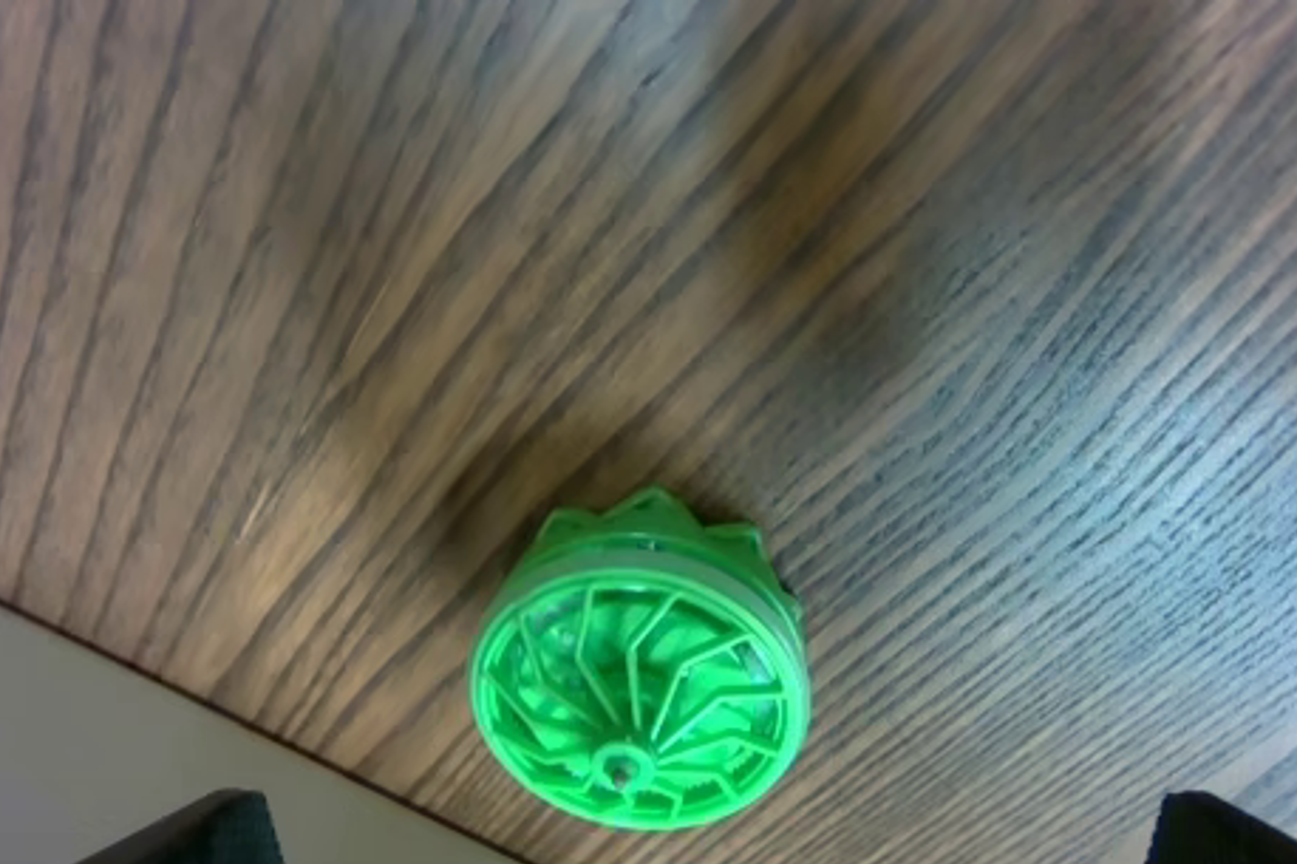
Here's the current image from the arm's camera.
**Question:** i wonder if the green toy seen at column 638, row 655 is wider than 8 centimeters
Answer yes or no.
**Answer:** No.

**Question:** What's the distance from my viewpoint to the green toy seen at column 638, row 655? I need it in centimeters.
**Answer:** 13.2

